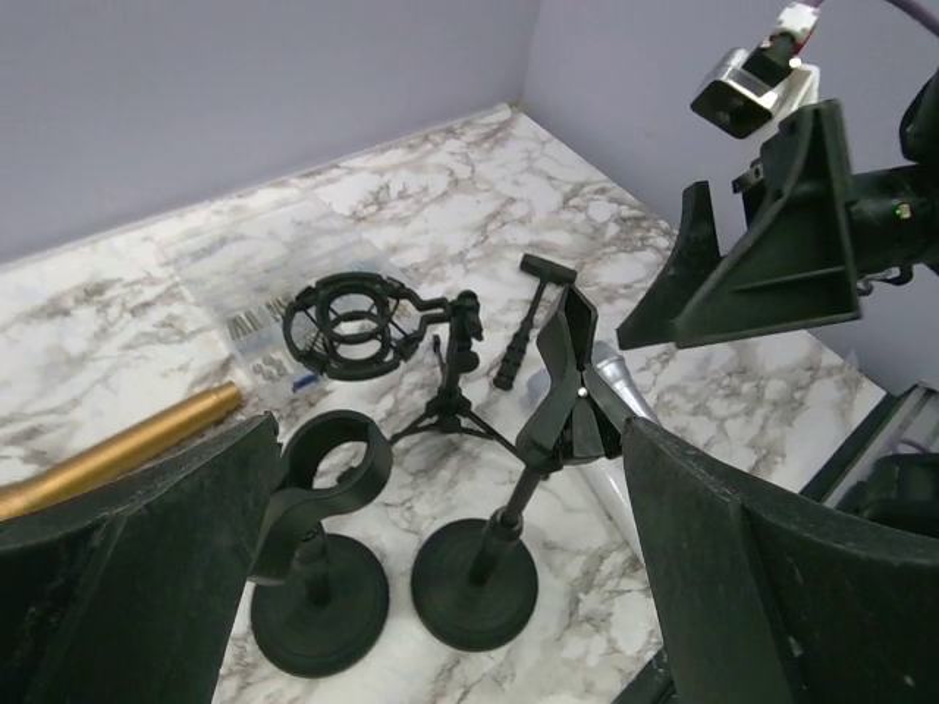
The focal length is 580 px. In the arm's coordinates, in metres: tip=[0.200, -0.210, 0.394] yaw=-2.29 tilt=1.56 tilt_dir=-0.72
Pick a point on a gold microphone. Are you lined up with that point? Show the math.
Gold microphone: at (135, 446)
Spot straight below the gripper: (398, 689)
Error right in the image ≈ -0.242 m
Error up in the image ≈ 0.171 m
Image right, in the arm's axes = (cos(yaw), sin(yaw)) = (cos(-2.29), sin(-2.29)) = (-0.659, -0.752)
Image up, in the arm's axes = (-sin(yaw), cos(yaw)) = (0.752, -0.659)
Move = error right × image right + error up × image up = -0.242 × (-0.659, -0.752) + 0.171 × (0.752, -0.659) = (0.288, 0.069) m
New position = tip + move = (0.200, -0.210) + (0.288, 0.069) = (0.488, -0.141) m
Length of the move = √(0.288² + 0.069²) = 0.296 m
Lined up (within 0.02 m)? 0.296 ≥ 0.02, so no
